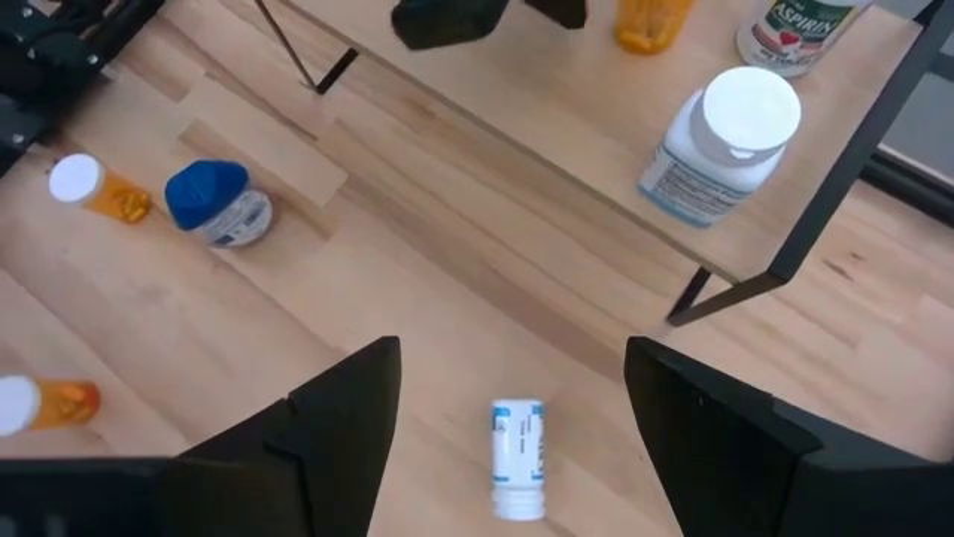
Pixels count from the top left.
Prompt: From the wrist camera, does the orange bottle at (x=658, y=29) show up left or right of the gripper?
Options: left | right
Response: right

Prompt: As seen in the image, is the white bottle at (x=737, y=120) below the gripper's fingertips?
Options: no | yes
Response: no

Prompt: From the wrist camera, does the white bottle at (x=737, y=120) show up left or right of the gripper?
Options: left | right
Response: right

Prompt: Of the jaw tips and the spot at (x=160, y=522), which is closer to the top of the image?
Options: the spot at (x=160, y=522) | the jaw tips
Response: the jaw tips

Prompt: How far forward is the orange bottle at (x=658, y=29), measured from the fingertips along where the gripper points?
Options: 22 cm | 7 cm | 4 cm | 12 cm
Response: 22 cm

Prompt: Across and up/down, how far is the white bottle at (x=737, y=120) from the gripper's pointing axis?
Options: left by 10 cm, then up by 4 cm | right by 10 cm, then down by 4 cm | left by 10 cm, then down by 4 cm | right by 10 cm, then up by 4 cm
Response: right by 10 cm, then up by 4 cm

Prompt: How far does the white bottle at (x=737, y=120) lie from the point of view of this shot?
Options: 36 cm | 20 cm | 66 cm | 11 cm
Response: 20 cm

